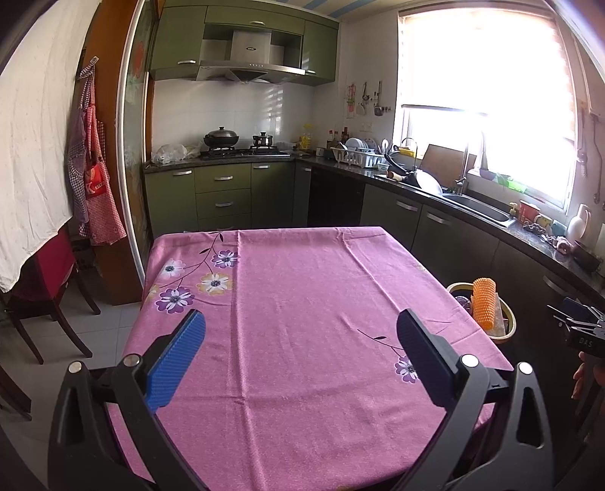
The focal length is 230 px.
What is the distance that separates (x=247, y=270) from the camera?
464 mm

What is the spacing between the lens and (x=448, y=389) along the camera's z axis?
2.28 inches

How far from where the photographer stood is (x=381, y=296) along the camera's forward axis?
41.2 centimetres

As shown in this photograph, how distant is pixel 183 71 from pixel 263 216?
1552 millimetres

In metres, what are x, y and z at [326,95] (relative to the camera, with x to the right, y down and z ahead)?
(0.276, -1.615, 2.084)

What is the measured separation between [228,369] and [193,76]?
2.364m

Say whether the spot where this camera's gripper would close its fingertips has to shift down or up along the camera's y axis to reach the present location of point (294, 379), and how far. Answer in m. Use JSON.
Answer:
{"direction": "down", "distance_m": 0.127}

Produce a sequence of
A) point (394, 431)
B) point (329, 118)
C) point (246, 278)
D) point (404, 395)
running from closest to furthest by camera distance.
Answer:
point (394, 431), point (404, 395), point (246, 278), point (329, 118)

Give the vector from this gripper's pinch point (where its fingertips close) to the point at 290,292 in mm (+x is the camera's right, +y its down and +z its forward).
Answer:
(-16, 45, 282)

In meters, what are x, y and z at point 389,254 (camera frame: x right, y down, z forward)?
(0.226, 0.017, 0.562)

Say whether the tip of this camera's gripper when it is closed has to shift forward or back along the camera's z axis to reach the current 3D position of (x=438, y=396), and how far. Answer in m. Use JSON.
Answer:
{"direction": "back", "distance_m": 0.068}

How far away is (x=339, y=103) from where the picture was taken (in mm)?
1984

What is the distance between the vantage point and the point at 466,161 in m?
1.027

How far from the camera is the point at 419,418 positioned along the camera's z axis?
0.635ft

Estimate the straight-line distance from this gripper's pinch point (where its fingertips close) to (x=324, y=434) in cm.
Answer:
17.6

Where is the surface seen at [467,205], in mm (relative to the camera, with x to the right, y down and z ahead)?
(940, -238, 1042)

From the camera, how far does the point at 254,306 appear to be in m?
0.371

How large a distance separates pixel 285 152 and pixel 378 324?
2040 millimetres

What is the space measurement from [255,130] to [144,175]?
47.99 inches

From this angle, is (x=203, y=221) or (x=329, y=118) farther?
(x=329, y=118)

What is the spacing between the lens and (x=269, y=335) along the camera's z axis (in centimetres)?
31.7

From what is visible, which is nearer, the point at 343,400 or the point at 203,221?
the point at 343,400

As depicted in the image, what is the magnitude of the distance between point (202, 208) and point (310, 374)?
175.7 cm

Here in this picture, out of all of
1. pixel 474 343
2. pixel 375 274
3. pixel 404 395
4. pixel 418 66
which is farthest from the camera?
pixel 418 66

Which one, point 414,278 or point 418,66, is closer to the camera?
point 414,278

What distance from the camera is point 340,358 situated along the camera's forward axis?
287 millimetres

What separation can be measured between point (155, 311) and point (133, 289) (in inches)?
47.45
